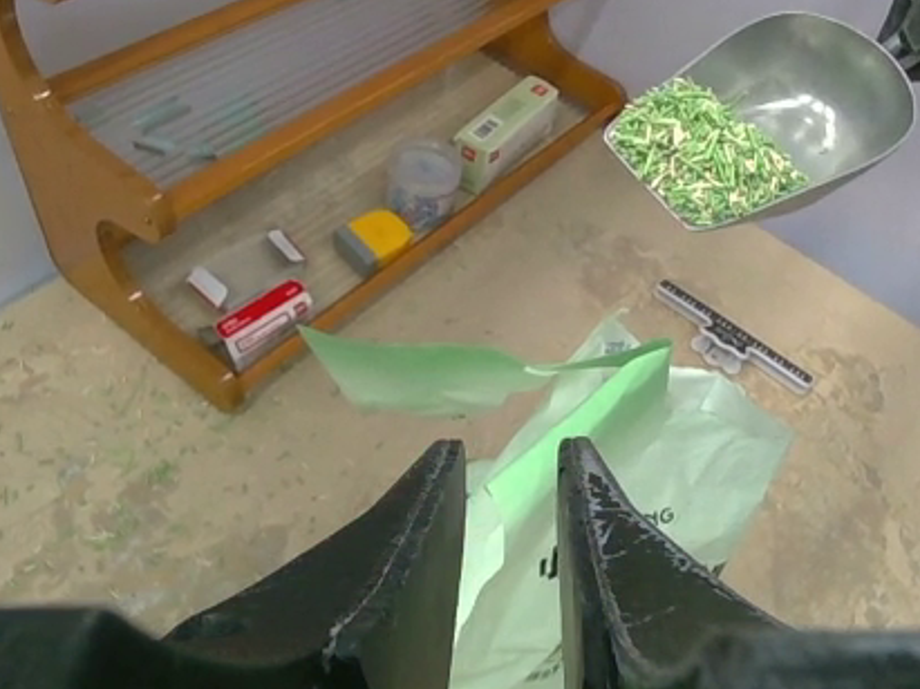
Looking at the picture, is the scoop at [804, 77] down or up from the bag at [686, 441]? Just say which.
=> Up
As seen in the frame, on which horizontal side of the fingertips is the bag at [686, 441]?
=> Right
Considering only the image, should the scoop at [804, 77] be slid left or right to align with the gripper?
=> Left
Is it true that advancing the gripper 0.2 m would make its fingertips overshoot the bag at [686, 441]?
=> Yep
